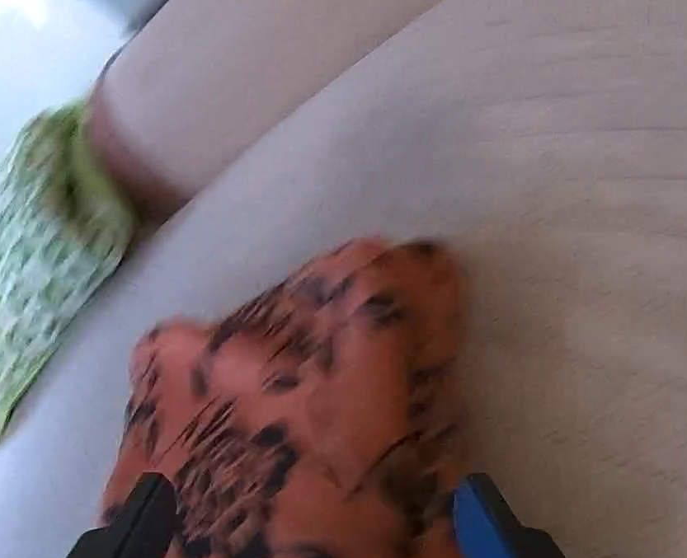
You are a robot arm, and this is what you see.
### Which of the spot at (1, 391) and the spot at (148, 401) is the camera farther from?
spot at (1, 391)

### I'd like the distance from the camera to the spot at (83, 467). (Unit: cm) Just the number.
43.2

### So how far away from us is the spot at (567, 314) in this picture? (Unit: cm) Just the number.
21.1

### How far does the spot at (119, 85) sit from the spot at (463, 100)? (Unit: cm) Just the number.
52.6

### Distance of the spot at (463, 100) from the lens? (Unit: cm) Just the number.
36.2

### Which one's nearer, the spot at (119, 85) or the spot at (656, 385)?
spot at (656, 385)

